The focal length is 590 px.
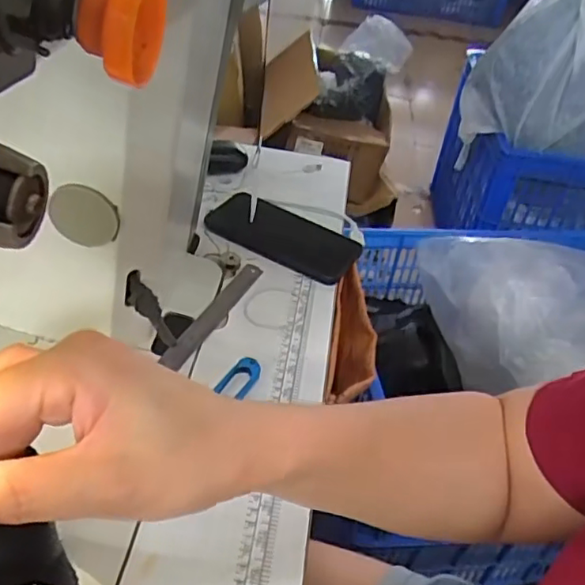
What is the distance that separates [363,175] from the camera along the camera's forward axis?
1.698m

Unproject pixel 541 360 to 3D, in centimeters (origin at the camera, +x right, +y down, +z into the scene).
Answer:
(36.9, 10.1, 88.3)

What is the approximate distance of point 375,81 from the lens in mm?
1715

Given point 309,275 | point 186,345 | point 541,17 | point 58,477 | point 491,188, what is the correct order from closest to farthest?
point 58,477 → point 186,345 → point 309,275 → point 541,17 → point 491,188

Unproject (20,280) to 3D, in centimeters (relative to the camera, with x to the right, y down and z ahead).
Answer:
(-19.7, -0.9, 41.8)

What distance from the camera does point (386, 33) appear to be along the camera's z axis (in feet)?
5.940

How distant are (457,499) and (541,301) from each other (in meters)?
0.637

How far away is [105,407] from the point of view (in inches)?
7.84

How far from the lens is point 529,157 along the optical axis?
1387 mm

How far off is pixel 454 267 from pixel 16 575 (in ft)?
2.794

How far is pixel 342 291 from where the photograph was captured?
1.945 feet

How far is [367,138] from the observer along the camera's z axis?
162.7 cm

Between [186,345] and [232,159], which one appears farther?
[232,159]

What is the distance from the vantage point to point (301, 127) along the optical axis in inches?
62.36

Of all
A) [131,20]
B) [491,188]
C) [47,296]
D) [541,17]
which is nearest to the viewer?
[131,20]

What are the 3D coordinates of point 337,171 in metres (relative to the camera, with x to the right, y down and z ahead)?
(0.057, -0.153, 0.747)

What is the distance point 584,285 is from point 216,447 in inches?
32.47

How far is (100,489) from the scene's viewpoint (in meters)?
0.195

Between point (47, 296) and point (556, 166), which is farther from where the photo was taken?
point (556, 166)

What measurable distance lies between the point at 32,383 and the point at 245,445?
8.1 cm

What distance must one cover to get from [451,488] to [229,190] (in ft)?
1.459

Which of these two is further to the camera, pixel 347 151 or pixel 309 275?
pixel 347 151

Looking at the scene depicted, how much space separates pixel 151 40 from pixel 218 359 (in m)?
0.375
